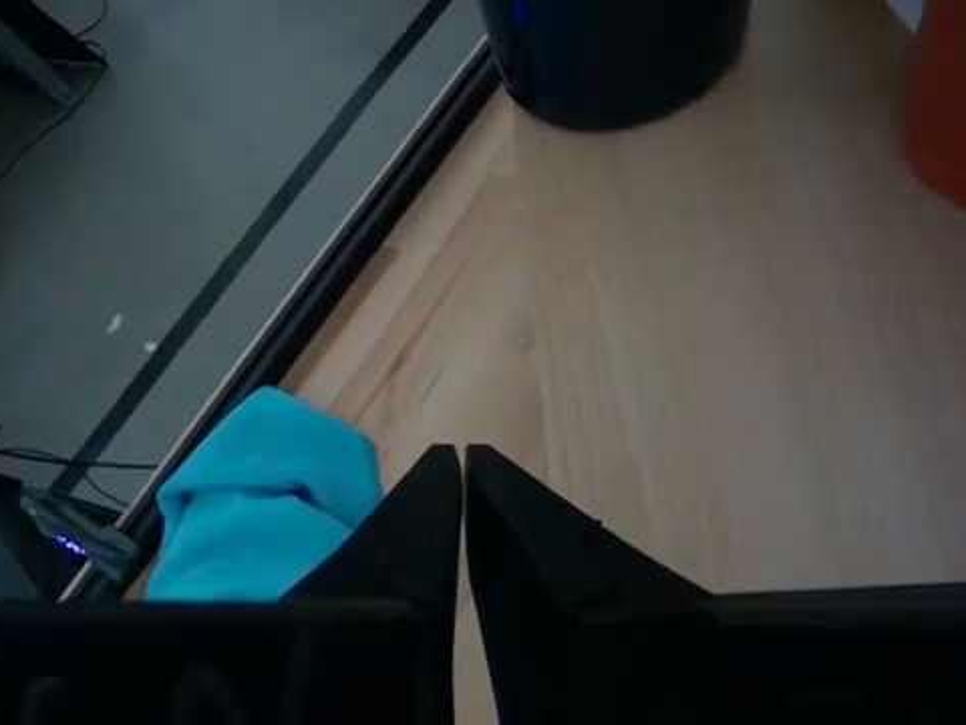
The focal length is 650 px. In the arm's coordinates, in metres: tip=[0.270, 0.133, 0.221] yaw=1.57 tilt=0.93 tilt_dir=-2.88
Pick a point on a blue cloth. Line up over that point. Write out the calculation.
Blue cloth: pixel (256, 504)
Going straight down, the gripper lands at: (551, 585)
Error right in the image ≈ -0.156 m
Error up in the image ≈ 0.072 m
Image right, in the arm's axes = (cos(yaw), sin(yaw)) = (cos(1.57), sin(1.57)) = (0.001, 1.000)
Image up, in the arm's axes = (-sin(yaw), cos(yaw)) = (-1.000, 0.001)
Move = error right × image right + error up × image up = -0.156 × (0.001, 1.000) + 0.072 × (-1.000, 0.001) = (-0.072, -0.156) m
Goal = tip + move = (0.270, 0.133) + (-0.072, -0.156) = (0.198, -0.023) m
Distance to move = √((-0.072)² + (-0.156)²) = 0.172 m
Lined up already (within 0.02 m)? 0.172 ≥ 0.02, so no
